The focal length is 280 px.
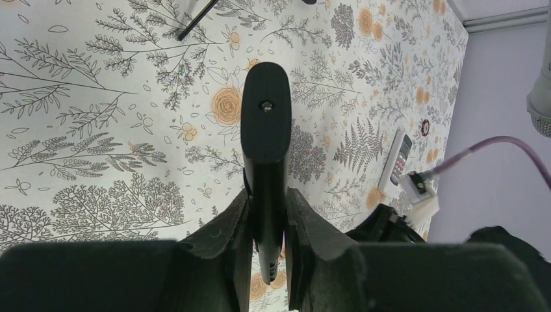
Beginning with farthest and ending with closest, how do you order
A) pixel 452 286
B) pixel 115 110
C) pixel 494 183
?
pixel 494 183
pixel 115 110
pixel 452 286

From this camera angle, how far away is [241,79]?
0.30 meters

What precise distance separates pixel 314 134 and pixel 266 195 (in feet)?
1.05

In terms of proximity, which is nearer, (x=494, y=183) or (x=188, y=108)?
(x=188, y=108)

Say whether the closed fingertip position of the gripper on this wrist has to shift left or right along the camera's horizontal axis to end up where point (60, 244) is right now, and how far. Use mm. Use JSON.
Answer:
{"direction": "left", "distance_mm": 24}

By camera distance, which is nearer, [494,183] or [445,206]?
[494,183]

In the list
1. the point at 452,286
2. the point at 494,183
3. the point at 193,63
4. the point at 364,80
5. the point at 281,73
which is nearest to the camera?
the point at 452,286

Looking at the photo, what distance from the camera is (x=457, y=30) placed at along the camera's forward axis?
71.7 centimetres

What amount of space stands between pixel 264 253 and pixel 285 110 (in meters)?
0.07

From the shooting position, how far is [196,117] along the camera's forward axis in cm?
27.7

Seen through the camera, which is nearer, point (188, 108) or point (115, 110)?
point (115, 110)

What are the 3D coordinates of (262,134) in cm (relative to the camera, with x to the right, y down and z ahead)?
(-0.4, -0.7, 7.7)

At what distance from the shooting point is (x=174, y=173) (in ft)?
0.89

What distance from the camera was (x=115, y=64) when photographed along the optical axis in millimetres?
223

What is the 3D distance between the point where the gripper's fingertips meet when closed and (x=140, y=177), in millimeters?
157

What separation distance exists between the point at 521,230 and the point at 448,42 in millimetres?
494

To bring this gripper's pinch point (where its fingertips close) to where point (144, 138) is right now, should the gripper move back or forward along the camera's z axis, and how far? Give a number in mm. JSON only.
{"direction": "forward", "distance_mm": 98}

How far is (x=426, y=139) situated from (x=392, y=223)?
466mm

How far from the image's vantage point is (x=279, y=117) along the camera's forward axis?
0.08 meters

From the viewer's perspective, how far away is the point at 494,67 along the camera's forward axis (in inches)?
29.43

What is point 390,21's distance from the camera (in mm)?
492

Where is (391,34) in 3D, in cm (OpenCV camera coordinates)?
(20.6, -22.4, 49.8)

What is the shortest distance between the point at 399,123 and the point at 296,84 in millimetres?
312

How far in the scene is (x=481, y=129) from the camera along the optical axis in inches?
29.76

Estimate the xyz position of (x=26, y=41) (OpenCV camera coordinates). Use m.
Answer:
(-0.169, -0.079, 0.187)

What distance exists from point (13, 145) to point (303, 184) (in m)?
0.31

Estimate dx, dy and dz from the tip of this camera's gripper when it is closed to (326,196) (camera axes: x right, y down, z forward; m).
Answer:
(0.080, 0.041, 0.293)
